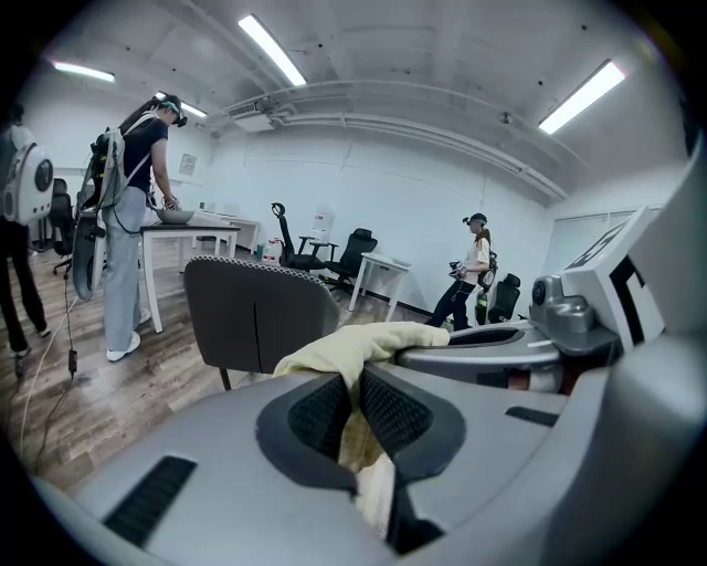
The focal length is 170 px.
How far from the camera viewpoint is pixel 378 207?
2540 millimetres

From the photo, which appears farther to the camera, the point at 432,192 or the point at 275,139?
the point at 275,139

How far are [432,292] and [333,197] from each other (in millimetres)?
2312

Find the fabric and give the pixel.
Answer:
[351,345]

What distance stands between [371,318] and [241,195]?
3.833 meters

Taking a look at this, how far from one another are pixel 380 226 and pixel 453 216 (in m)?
1.183

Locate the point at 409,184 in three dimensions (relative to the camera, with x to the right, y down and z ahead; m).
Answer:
(0.900, -1.575, 2.372)

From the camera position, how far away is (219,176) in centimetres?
320.1

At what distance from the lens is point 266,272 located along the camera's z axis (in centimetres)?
28.3

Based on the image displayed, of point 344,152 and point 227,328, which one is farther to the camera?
point 344,152

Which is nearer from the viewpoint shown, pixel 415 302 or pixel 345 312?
pixel 345 312

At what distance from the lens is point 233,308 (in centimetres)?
30.7

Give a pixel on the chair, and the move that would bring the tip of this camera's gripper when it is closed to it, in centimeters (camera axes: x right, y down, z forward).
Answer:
[257, 316], offset (-21.3, 2.1, 21.7)

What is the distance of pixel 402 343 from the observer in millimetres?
110

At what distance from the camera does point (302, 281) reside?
0.307 metres

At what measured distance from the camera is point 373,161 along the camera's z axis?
7.989ft

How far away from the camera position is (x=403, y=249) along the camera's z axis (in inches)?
100.61

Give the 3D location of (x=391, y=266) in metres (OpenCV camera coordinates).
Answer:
(0.416, -0.165, 1.769)

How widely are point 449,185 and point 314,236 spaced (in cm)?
236.7
